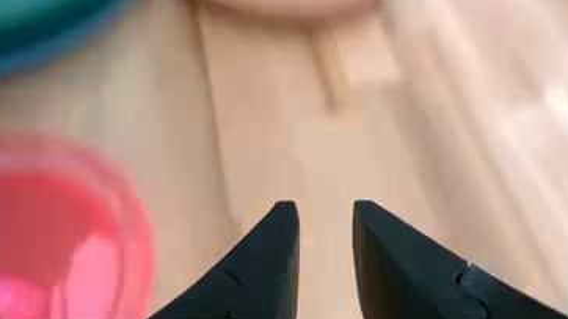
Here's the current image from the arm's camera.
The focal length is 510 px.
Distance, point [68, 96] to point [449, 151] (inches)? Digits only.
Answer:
9.3
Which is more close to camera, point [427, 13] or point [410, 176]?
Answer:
point [410, 176]
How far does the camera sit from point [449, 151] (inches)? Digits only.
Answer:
12.5
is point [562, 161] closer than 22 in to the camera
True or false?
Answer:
True.
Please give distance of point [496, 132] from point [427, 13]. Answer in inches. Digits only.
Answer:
4.8
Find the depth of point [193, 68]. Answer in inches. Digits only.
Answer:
13.0
